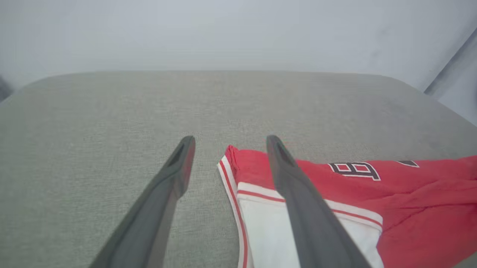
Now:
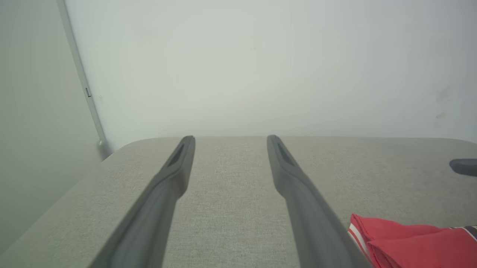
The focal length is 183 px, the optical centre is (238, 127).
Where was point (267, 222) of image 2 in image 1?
[209, 162]
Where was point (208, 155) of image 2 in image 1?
[139, 93]
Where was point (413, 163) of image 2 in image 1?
[351, 97]
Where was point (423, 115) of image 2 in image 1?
[364, 52]
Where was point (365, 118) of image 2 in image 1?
[313, 53]
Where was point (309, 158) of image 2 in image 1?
[256, 92]
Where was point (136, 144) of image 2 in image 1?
[38, 83]
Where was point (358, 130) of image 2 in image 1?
[305, 65]
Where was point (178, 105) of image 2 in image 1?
[95, 29]
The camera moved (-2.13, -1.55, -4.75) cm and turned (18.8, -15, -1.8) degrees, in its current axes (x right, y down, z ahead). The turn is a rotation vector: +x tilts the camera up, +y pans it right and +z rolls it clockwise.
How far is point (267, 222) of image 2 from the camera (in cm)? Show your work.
In image 1: (209, 162)
Lens distortion: small
With the camera's turn undone = (209, 162) rotated by (-18.8, 15, 1.8) degrees = (255, 230)
Shift in x = 255 - 267 = -12 px
Pixels from centre = 255 - 238 = 17 px
Depth = (focal length * move right - pixels from centre * move ahead) / shift = (183 * (-2.13) - 17 * (-4.75)) / (-12) = (-389.79 - (-80.75)) / (-12) = -309.04 / (-12) = 25.8 cm
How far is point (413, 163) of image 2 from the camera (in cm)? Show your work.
In image 1: (351, 97)
Lens distortion: too large to triangulate
Depth by eye ≈ 38.6 cm
